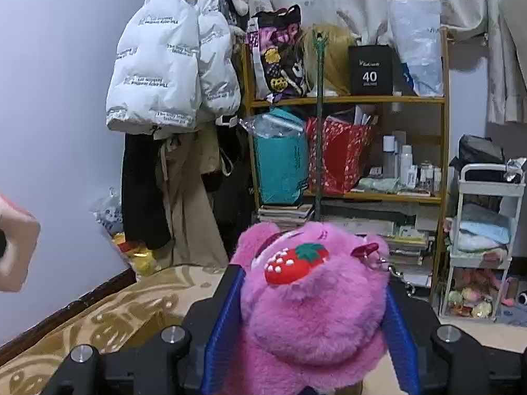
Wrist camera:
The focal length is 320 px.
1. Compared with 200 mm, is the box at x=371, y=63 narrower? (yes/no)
yes
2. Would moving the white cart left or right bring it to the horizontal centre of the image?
left
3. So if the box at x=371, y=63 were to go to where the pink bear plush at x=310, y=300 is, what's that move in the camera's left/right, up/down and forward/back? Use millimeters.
left by 195 mm, then down by 438 mm, then back by 875 mm
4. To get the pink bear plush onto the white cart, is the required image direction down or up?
up
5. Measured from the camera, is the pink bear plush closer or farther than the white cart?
closer
